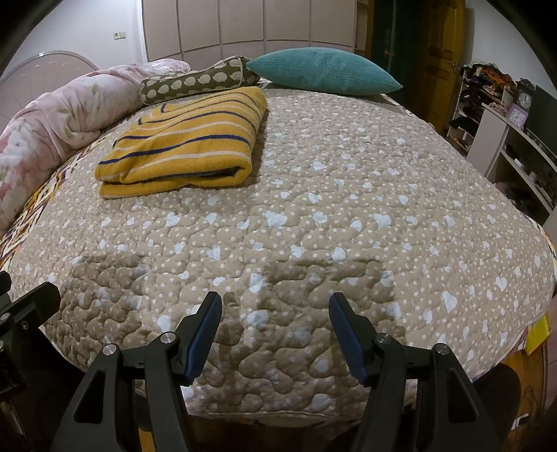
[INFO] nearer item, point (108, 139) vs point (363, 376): point (363, 376)
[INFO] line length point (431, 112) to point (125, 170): 2.98 m
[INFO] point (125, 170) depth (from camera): 0.20 m
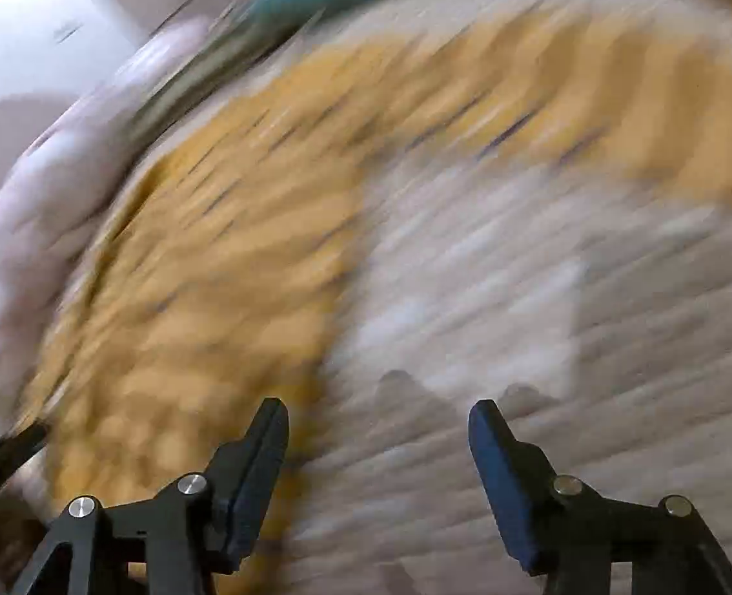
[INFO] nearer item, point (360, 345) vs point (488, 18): point (360, 345)
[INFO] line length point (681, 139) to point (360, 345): 0.20 m
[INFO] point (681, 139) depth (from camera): 0.14 m
